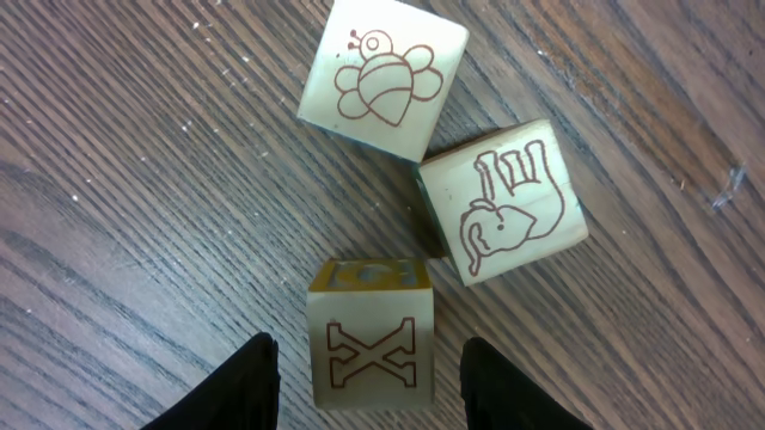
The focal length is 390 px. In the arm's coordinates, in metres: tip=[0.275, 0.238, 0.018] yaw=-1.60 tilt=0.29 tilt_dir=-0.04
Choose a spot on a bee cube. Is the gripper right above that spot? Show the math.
Bee cube: pixel (391, 48)
Going straight down, the gripper lands at: (378, 355)
Gap right in the image: about 0.002 m
Gap up in the image: about 0.071 m
Image right, in the arm's axes = (cos(yaw), sin(yaw)) = (cos(-1.60), sin(-1.60)) = (-0.029, -1.000)
Image up, in the arm's axes = (-sin(yaw), cos(yaw)) = (1.000, -0.029)
Move = gap right * image right + gap up * image up = 0.002 * (-0.029, -1.000) + 0.071 * (1.000, -0.029) = (0.071, -0.004) m
Target = tip + move = (0.275, 0.238) + (0.071, -0.004) = (0.346, 0.234) m
Length of the move = sqrt(0.071^2 + (-0.004)^2) = 0.071 m
Lined up (within 0.02 m)? 0.071 >= 0.02, so no
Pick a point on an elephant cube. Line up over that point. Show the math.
Elephant cube: pixel (495, 184)
Going straight down, the gripper lands at: (378, 355)
Gap right in the image: about 0.025 m
Gap up in the image: about 0.043 m
Image right, in the arm's axes = (cos(yaw), sin(yaw)) = (cos(-1.60), sin(-1.60)) = (-0.029, -1.000)
Image up, in the arm's axes = (-sin(yaw), cos(yaw)) = (1.000, -0.029)
Move = gap right * image right + gap up * image up = 0.025 * (-0.029, -1.000) + 0.043 * (1.000, -0.029) = (0.042, -0.026) m
Target = tip + move = (0.275, 0.238) + (0.042, -0.026) = (0.317, 0.212) m
Length of the move = sqrt(0.042^2 + (-0.026)^2) = 0.049 m
Lined up before the move (within 0.02 m)? 0.049 >= 0.02, so no
